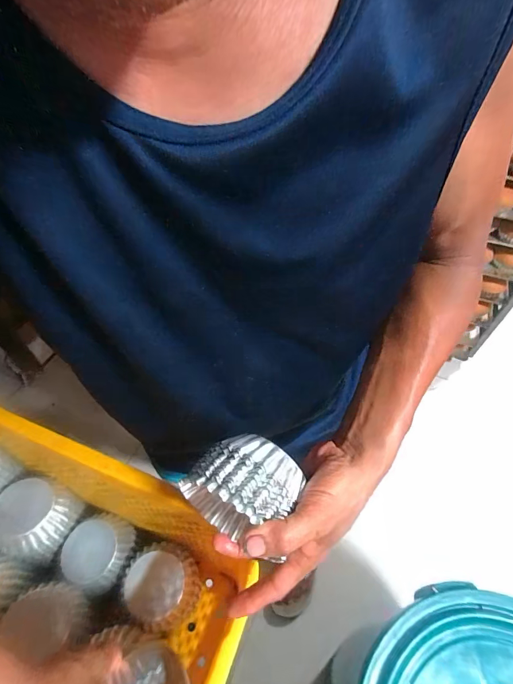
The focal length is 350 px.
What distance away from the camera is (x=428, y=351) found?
0.315 metres

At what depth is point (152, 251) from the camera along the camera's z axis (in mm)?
207

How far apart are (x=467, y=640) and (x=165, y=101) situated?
2.550 feet

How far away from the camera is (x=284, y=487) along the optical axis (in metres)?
0.275

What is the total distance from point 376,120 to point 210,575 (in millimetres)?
645

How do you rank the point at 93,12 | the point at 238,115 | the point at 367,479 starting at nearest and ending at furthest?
1. the point at 93,12
2. the point at 238,115
3. the point at 367,479

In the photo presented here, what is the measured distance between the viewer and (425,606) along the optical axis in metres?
0.562

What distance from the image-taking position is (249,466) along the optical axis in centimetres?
27.4

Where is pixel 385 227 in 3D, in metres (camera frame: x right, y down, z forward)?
(0.081, -0.072, 0.223)

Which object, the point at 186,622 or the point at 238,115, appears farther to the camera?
the point at 186,622

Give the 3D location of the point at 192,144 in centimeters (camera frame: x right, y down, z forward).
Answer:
(-2.9, -9.1, 16.2)

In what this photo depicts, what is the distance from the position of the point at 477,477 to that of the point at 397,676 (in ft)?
4.153

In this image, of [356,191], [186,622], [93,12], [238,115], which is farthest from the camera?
[186,622]

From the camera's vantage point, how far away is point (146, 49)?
0.145m

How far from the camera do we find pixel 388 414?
1.002ft

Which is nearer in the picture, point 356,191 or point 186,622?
point 356,191

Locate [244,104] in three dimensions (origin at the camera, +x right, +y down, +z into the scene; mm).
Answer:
(-6, -110, 163)

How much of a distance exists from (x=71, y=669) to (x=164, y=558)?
21.2 centimetres

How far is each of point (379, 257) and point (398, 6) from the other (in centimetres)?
12.7

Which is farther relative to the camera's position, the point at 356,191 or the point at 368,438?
the point at 368,438

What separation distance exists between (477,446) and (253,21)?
193.3 cm

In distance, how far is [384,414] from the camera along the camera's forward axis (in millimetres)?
307

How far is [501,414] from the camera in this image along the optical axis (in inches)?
67.05
